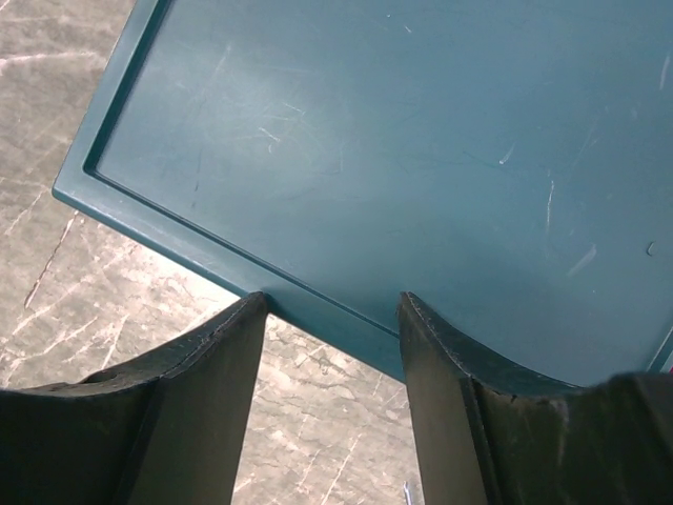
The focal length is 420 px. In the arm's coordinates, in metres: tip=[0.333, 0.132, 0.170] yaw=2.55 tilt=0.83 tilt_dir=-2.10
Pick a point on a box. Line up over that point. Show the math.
Box: at (421, 137)
Spot straight below the gripper: (330, 301)
Error right in the image ≈ 0.033 m
Error up in the image ≈ 0.058 m
Image right, in the arm's axes = (cos(yaw), sin(yaw)) = (cos(2.55), sin(2.55)) = (-0.830, 0.558)
Image up, in the arm's axes = (-sin(yaw), cos(yaw)) = (-0.558, -0.830)
Move = error right · image right + error up · image up = 0.033 · (-0.830, 0.558) + 0.058 · (-0.558, -0.830) = (-0.060, -0.030) m
Goal = tip + move = (0.333, 0.132) + (-0.060, -0.030) = (0.273, 0.102) m
Length of the move = √((-0.060)² + (-0.030)²) = 0.067 m
Already lined up (within 0.02 m)? 0.067 ≥ 0.02, so no
